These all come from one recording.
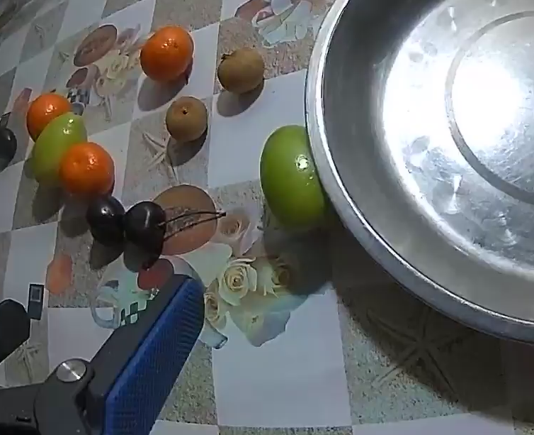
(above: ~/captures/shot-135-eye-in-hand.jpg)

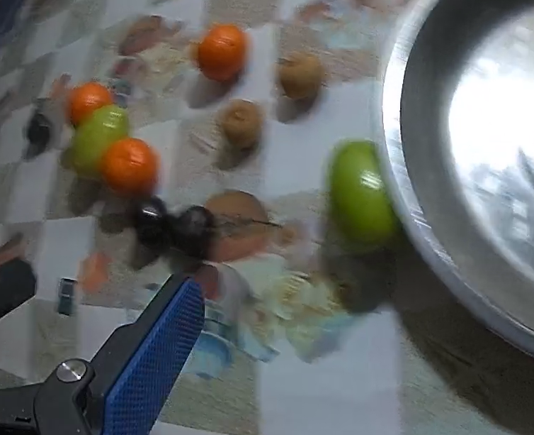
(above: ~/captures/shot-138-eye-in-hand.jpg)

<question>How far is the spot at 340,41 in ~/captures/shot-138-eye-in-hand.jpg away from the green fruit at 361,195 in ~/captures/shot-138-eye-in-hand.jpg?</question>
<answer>About 118 millimeters apart.</answer>
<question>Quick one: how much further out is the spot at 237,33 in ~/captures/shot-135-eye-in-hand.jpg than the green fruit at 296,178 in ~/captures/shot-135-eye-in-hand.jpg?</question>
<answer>It's 87 millimeters farther away.</answer>
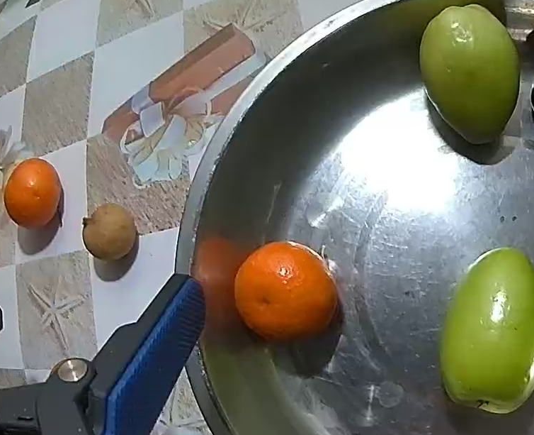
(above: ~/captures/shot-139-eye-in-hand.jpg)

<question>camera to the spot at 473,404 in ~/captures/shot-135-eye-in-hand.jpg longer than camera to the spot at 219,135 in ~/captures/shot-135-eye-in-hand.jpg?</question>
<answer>no</answer>
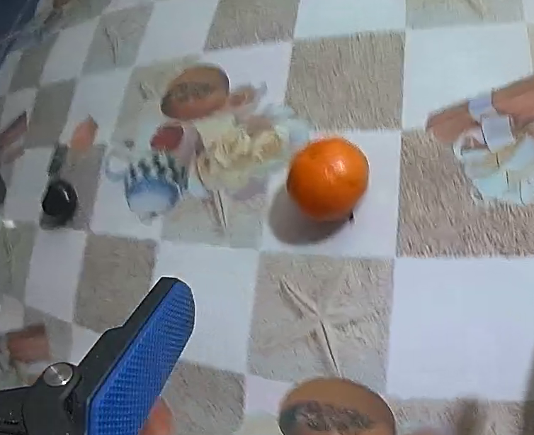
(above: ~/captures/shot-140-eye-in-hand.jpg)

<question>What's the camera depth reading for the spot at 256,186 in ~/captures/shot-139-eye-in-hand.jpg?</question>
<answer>Roughly 171 millimeters.</answer>
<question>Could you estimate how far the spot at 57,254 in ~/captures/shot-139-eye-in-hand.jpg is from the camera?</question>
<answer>224 millimeters from the camera.</answer>
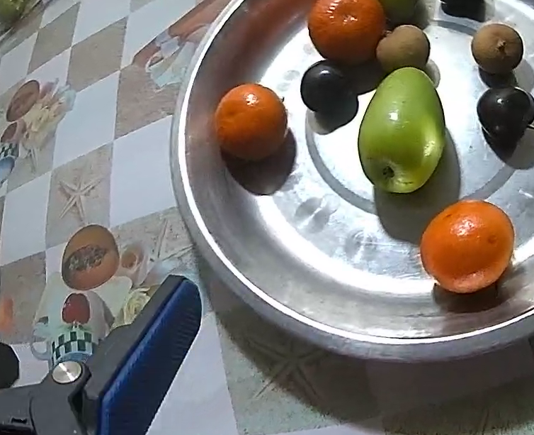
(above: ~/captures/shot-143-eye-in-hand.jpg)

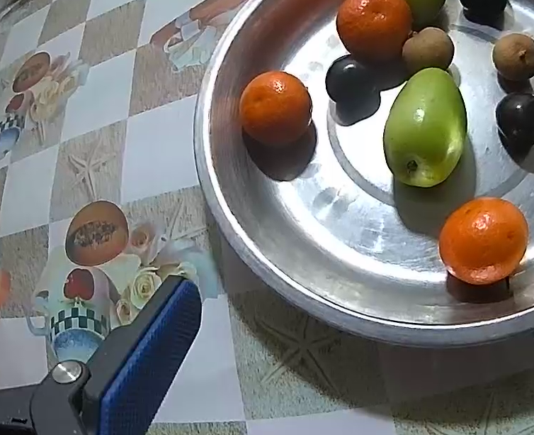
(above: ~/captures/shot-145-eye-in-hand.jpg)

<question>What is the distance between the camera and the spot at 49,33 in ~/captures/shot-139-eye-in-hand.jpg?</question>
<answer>Somewhere near 269 millimeters.</answer>
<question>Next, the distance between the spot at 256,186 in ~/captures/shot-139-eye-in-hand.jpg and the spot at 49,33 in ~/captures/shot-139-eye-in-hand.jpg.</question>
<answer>approx 218 millimeters</answer>
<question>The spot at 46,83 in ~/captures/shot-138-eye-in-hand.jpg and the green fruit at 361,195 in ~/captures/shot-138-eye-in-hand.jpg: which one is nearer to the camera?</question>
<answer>I'd say the green fruit at 361,195 in ~/captures/shot-138-eye-in-hand.jpg.</answer>
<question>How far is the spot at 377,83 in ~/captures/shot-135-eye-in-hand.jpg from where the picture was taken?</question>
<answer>It's 204 millimeters away.</answer>
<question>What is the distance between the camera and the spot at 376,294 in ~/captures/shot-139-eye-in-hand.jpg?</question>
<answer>164 millimeters.</answer>
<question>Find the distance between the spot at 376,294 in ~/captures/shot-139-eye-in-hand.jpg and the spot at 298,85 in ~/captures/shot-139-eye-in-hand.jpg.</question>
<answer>Approximately 87 millimeters.</answer>
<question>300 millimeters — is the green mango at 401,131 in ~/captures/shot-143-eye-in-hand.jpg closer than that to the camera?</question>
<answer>yes</answer>
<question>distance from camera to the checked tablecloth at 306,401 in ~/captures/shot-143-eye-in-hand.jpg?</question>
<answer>179 millimeters, roughly.</answer>
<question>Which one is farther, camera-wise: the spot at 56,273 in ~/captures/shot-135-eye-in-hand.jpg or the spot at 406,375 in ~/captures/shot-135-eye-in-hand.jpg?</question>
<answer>It's the spot at 56,273 in ~/captures/shot-135-eye-in-hand.jpg.</answer>
